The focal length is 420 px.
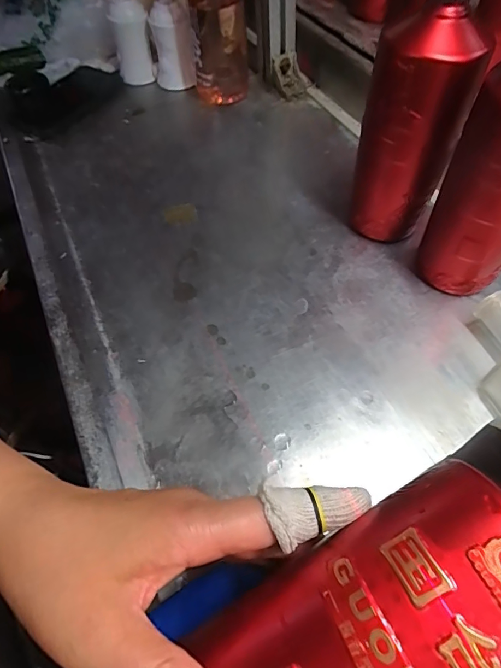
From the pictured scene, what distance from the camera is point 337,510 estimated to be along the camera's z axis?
7.79 inches

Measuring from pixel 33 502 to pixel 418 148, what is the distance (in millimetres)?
376

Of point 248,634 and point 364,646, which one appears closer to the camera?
point 364,646

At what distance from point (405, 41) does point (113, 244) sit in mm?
331

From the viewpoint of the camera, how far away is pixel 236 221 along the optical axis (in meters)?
0.487

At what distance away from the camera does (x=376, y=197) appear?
0.407m

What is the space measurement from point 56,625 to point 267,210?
427 millimetres

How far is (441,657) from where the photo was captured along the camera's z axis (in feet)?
0.493

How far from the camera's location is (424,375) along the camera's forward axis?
359 millimetres

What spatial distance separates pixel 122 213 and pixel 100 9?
474mm

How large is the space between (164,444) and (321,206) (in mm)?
322

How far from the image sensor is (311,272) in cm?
42.5

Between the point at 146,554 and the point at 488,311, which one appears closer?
the point at 146,554

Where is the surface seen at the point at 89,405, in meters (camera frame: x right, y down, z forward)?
(-0.129, 0.058, 0.343)

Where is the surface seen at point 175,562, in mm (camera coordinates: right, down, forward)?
(-32, 96, 181)

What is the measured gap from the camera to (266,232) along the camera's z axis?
0.464 m

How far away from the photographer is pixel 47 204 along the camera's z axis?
19.84 inches

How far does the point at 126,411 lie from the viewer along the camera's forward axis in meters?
0.344

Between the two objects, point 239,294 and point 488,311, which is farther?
point 239,294

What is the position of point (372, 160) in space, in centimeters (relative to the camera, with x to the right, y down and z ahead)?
(11.6, -16.5, 39.2)

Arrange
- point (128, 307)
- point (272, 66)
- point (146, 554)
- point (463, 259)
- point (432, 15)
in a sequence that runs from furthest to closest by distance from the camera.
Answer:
point (272, 66), point (128, 307), point (463, 259), point (432, 15), point (146, 554)

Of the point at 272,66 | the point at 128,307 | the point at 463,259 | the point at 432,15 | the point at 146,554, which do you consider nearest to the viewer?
the point at 146,554

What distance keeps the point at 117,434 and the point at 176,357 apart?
0.081 meters
